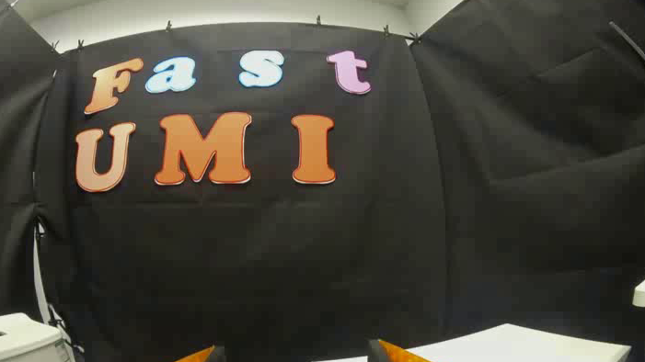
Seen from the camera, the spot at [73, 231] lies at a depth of 99.3 cm.
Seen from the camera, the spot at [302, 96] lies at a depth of 122.8 cm.
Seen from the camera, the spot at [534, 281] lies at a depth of 76.7 cm.
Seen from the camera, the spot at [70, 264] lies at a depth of 97.4 cm.
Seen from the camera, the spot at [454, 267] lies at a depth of 110.1 cm.
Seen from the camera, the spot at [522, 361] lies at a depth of 36.1 cm.
